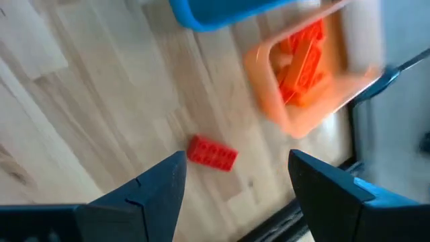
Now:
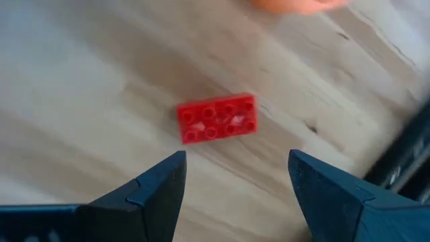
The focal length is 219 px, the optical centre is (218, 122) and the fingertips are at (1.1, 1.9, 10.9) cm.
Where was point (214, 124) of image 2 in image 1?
[212, 157]
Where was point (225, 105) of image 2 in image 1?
[223, 150]
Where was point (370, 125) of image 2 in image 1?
[275, 195]
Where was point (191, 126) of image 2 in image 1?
[201, 152]
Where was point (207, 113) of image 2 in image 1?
[212, 149]
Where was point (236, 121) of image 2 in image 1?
[223, 161]
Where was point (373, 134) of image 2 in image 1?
[274, 200]
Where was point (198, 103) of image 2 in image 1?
[209, 141]
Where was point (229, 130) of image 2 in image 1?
[218, 164]
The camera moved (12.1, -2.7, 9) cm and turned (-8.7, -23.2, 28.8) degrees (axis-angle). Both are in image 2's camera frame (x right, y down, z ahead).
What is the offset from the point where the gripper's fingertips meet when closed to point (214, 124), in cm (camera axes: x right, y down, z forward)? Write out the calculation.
In image 1: (212, 157)
Lens distortion: small
Without the rotation = (212, 157) rotated by (8.7, 23.2, -28.8) degrees = (312, 101)
Parallax in x = 312 − 214 = 98 px
Pixels from centre = 312 − 218 = 94 px
Depth = (focal length × move right − pixels from centre × move ahead) / parallax = (219 × 12.1 − 94 × 9) / 98 = (2649.9 − 846) / 98 = 1803.9 / 98 = 18.4 cm
Right of the camera = (x − centre x) × depth / focal length = (214 − 218) × 18.4 / 219 = -0.3 cm
Down from the camera = (y − centre y) × depth / focal length = (124 − 122) × 18.4 / 219 = 0.2 cm
Offset = (right, down, depth) − fingertips = (-0.3, 0.2, 18.4) − (1.1, 1.9, 10.9) = (-1.4, -1.7, 7.5) cm
If I closed now, would that point be between the fingertips? no
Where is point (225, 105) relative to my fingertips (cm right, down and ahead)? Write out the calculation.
In image 1: (223, 150)
Lens distortion: small
Without the rotation = (223, 150) rotated by (8.7, 23.2, -28.8) degrees = (320, 89)
Parallax in x = 320 − 225 = 95 px
Pixels from centre = 320 − 218 = 102 px
Depth = (focal length × move right − pixels from centre × move ahead) / parallax = (219 × 12.1 − 102 × 9) / 95 = (2649.9 − 918) / 95 = 1731.9 / 95 = 18.2 cm
Right of the camera = (x − centre x) × depth / focal length = (225 − 218) × 18.2 / 219 = 0.6 cm
Down from the camera = (y − centre y) × depth / focal length = (105 − 122) × 18.2 / 219 = -1.4 cm
Offset = (right, down, depth) − fingertips = (0.6, -1.4, 18.2) − (1.1, 1.9, 10.9) = (-0.5, -3.3, 7.3) cm
If I closed now, would that point be between the fingertips? no
